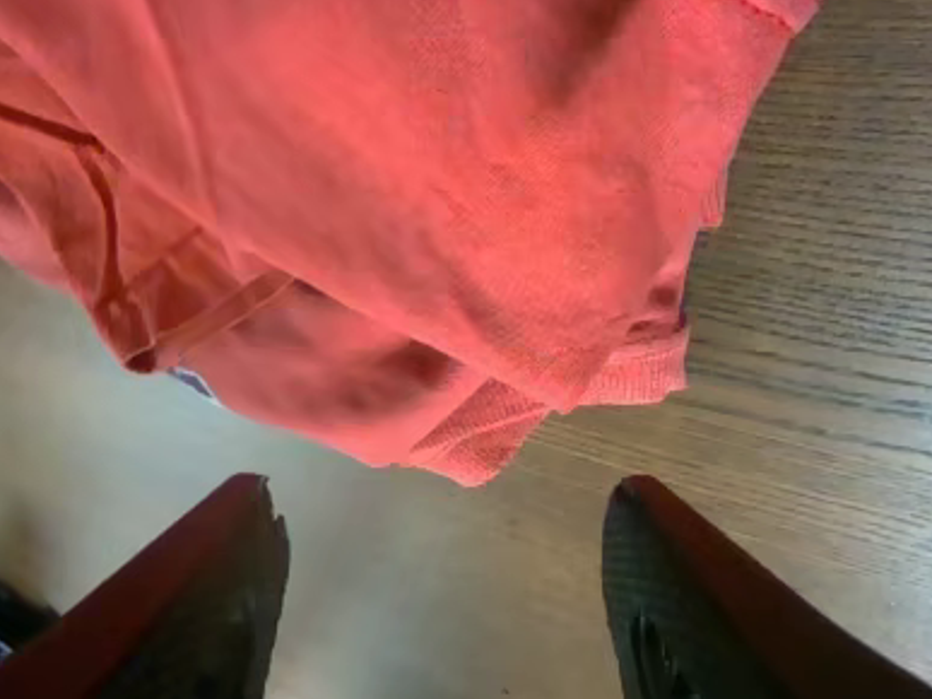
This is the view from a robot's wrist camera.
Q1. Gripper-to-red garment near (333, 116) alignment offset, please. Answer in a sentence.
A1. 0.8 in left and 1.8 in up should do it.

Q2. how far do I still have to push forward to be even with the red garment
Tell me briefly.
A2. 2.7 in ahead.

